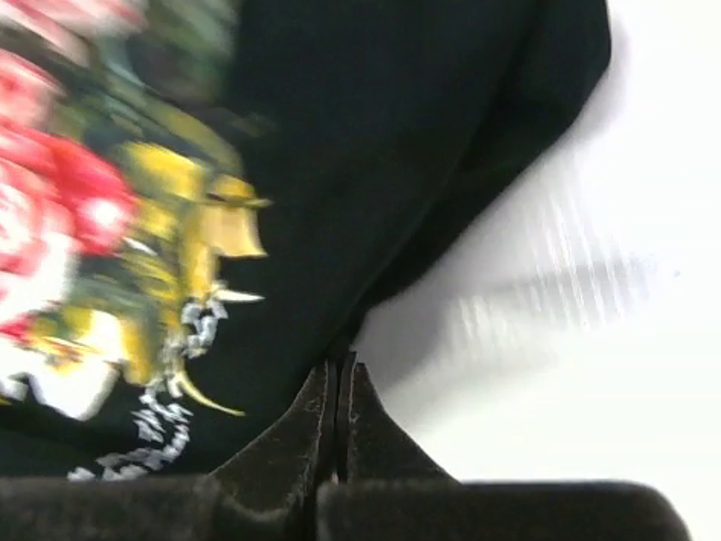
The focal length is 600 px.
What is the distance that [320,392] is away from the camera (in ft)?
0.40

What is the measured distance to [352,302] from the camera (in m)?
0.16

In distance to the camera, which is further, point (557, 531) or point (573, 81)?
point (573, 81)

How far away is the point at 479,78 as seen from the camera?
145mm

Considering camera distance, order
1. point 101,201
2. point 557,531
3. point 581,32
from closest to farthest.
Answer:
point 557,531 < point 581,32 < point 101,201

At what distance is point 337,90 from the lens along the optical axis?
0.480 ft

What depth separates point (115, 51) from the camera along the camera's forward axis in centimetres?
15.6

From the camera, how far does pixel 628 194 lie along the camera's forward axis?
15.8 centimetres

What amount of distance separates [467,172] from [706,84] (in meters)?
0.06

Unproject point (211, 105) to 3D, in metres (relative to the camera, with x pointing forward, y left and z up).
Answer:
(0.154, 0.038, 0.042)

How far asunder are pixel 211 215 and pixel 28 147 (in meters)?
0.06

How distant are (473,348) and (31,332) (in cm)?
13.8

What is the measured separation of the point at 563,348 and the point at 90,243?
14.2 centimetres

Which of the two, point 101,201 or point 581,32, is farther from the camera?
point 101,201

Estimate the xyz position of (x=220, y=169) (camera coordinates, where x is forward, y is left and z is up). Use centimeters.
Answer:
(15.7, 3.6, 2.6)

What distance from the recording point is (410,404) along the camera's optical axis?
0.20 m

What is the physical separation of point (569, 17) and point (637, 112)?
0.098 feet

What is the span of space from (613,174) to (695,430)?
0.08 metres

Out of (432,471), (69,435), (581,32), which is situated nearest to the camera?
(432,471)

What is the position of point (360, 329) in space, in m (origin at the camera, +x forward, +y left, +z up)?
(0.198, 0.000, -0.020)

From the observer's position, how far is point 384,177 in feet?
0.50

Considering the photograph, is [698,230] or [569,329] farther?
[569,329]

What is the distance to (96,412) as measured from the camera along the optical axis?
7.32 inches
